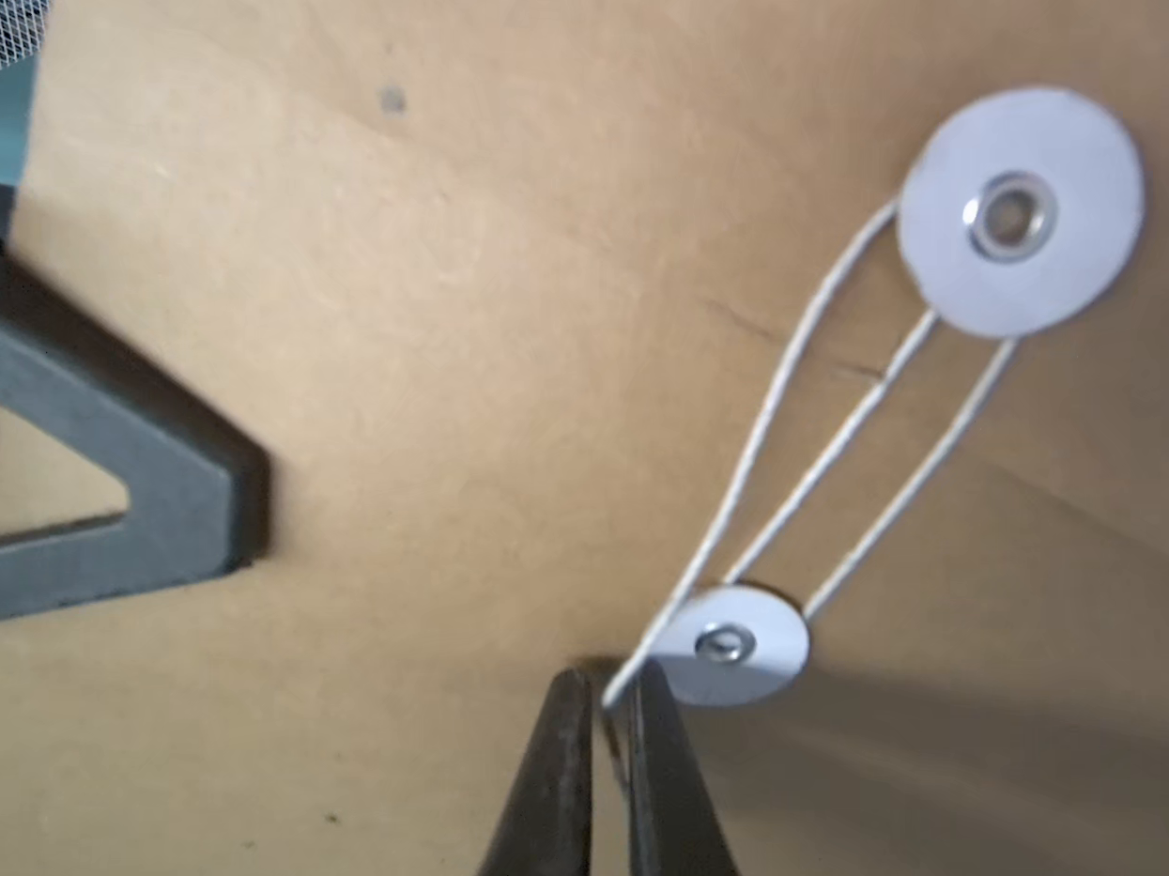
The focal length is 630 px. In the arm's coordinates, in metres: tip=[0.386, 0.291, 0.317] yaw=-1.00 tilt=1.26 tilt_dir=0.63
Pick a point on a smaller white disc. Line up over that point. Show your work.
Smaller white disc: pixel (738, 645)
Where the gripper would land: (610, 722)
Gap right in the image ≈ 0.020 m
Gap up in the image ≈ 0.004 m
Image right, in the arm's axes = (cos(yaw), sin(yaw)) = (cos(-1.00), sin(-1.00)) = (0.540, -0.841)
Image up, in the arm's axes = (-sin(yaw), cos(yaw)) = (0.841, 0.540)
Move = gap right × image right + gap up × image up = 0.020 × (0.540, -0.841) + 0.004 × (0.841, 0.540) = (0.014, -0.015) m
Target = tip + move = (0.386, 0.291) + (0.014, -0.015) = (0.400, 0.276) m
Length of the move = √(0.014² + (-0.015)²) = 0.021 m
Lined up before moving (within 0.02 m)? 0.021 ≥ 0.02, so no
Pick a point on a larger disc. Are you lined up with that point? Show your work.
Larger disc: pixel (1022, 213)
Where the gripper would land: (610, 722)
Gap right in the image ≈ 0.055 m
Gap up in the image ≈ 0.024 m
Image right, in the arm's axes = (cos(yaw), sin(yaw)) = (cos(-1.00), sin(-1.00)) = (0.540, -0.841)
Image up, in the arm's axes = (-sin(yaw), cos(yaw)) = (0.841, 0.540)
Move = gap right × image right + gap up × image up = 0.055 × (0.540, -0.841) + 0.024 × (0.841, 0.540) = (0.050, -0.033) m
Target = tip + move = (0.386, 0.291) + (0.050, -0.033) = (0.436, 0.258) m
Length of the move = √(0.050² + (-0.033)²) = 0.060 m
Lined up (within 0.02 m)? 0.060 ≥ 0.02, so no
